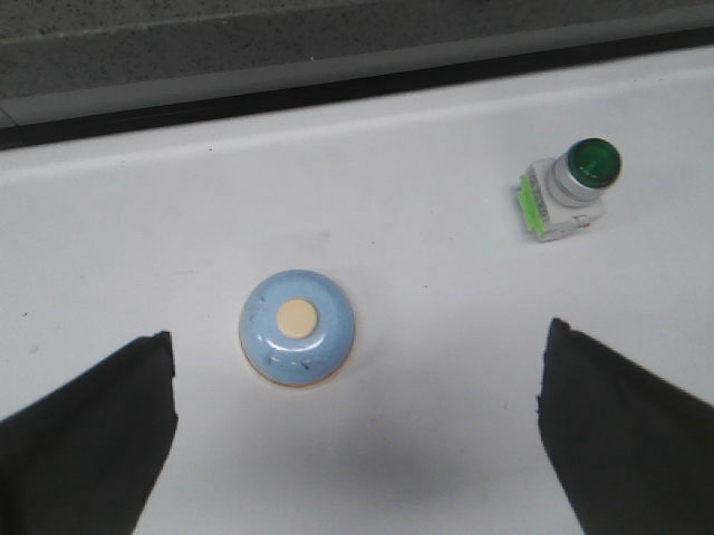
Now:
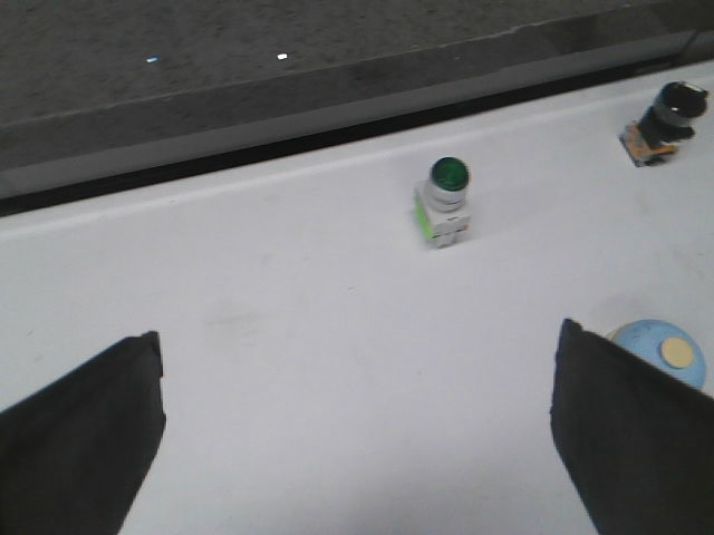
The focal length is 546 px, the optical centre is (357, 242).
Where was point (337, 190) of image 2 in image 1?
[420, 151]
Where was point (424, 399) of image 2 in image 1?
[514, 435]
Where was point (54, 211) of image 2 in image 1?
[65, 148]
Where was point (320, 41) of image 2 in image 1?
out of view
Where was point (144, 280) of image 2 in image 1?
[177, 251]
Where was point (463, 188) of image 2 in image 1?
[608, 186]
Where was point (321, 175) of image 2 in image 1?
[402, 130]
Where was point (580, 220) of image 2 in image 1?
out of view
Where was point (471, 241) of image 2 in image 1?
[584, 236]
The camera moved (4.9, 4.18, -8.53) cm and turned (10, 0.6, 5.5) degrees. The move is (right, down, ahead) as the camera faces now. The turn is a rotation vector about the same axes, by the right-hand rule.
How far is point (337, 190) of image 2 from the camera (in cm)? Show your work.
In image 1: (420, 151)
Lens distortion: small
Corrected for the turn = (420, 151) rotated by (-10, -0.6, -5.5) degrees = (409, 242)
Disparity in x = 409 - 337 = 72 px
Pixels from centre = 409 - 357 = 52 px
Depth = (focal length · move right - pixels from centre · move ahead) / disparity = (546 · 4.9 - 52 · (-8.53)) / 72 = (2675.4 - (-443.56)) / 72 = 3118.96 / 72 = 43.3 cm
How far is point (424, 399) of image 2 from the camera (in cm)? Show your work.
In image 1: (514, 435)
Lens distortion: small
Corrected for the turn = (514, 435) rotated by (-10, -0.6, -5.5) degrees = (544, 532)
Disparity in y = 532 - 399 = 133 px
Pixels from centre = 532 - 242 = 290 px
Depth = (focal length · move down - pixels from centre · move ahead) / disparity = (546 · 4.18 - 290 · (-8.53)) / 133 = (2282.28 - (-2473.7)) / 133 = 4755.98 / 133 = 35.8 cm
